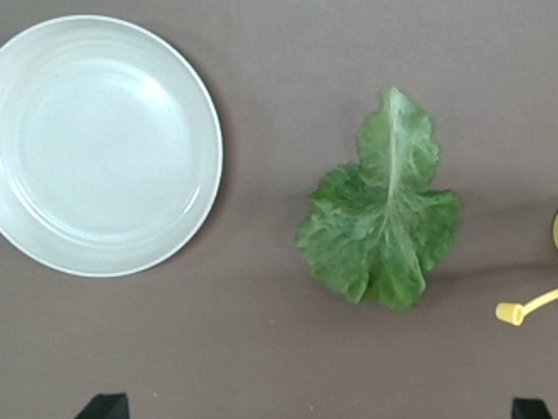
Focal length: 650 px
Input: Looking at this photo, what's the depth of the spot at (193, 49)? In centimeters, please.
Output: 50.9 cm
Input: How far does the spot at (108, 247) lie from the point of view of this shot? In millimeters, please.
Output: 536 mm
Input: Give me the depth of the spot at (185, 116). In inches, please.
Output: 20.0 in
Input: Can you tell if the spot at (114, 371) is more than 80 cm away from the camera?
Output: no
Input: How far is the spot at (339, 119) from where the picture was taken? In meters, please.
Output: 0.502 m
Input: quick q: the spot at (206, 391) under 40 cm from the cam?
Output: no
